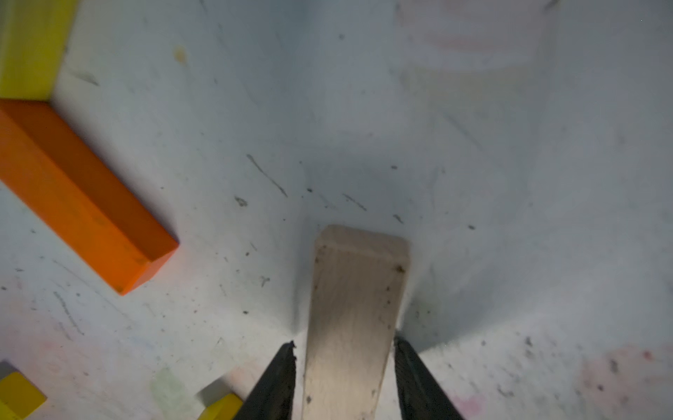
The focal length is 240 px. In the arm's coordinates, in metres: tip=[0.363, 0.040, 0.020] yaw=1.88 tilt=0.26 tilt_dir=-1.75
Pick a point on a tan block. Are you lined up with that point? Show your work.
Tan block: pixel (354, 308)
Where the gripper would land: (341, 352)
Error right in the image ≈ 0.006 m
Error up in the image ≈ 0.026 m
Image right, in the arm's axes = (cos(yaw), sin(yaw)) = (cos(1.88), sin(1.88)) = (-0.304, 0.953)
Image up, in the arm's axes = (-sin(yaw), cos(yaw)) = (-0.953, -0.304)
Move = error right · image right + error up · image up = 0.006 · (-0.304, 0.953) + 0.026 · (-0.953, -0.304) = (-0.027, -0.002) m
Goal = tip + move = (0.363, 0.040) + (-0.027, -0.002) = (0.336, 0.038) m
Length of the move = √((-0.027)² + (-0.002)²) = 0.027 m
Lined up (within 0.02 m)? 0.027 ≥ 0.02, so no
